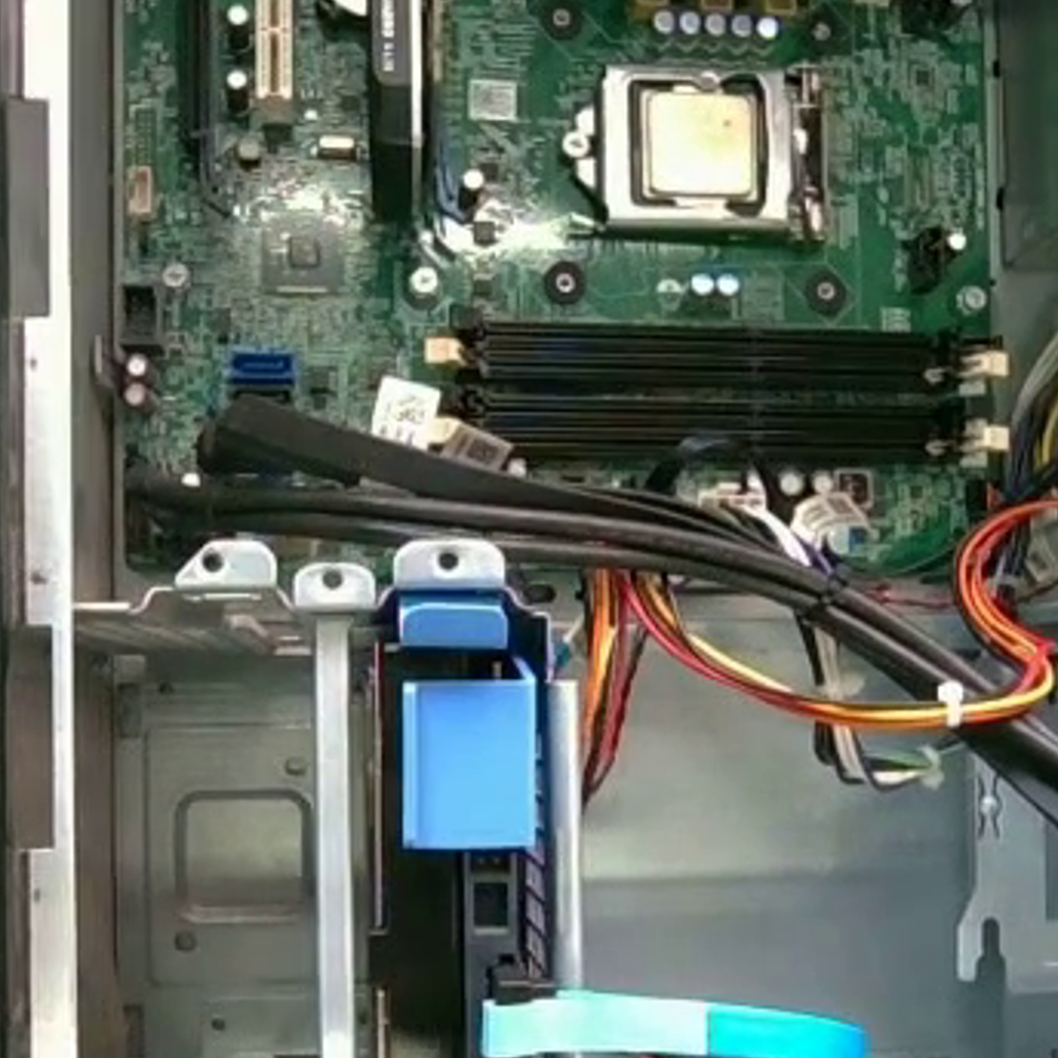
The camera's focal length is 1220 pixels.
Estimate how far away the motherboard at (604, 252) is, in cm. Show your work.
Actual span ≈ 24.3 cm
Edge pixels: (124, 252), (985, 252)
Span in the image = 985 − 124 = 861 px
Depth = focal length × actual span / span in the image = 1220 × 24.3 / 861 = 34.4 cm
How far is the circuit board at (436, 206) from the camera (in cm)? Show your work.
Actual span ≈ 24.3 cm
Edge pixels: (124, 206), (985, 206)
Span in the image = 985 − 124 = 861 px
Depth = focal length × actual span / span in the image = 1220 × 24.3 / 861 = 34.4 cm
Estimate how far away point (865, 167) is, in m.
0.346
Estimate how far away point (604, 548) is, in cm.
26.8
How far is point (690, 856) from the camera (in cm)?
35.5
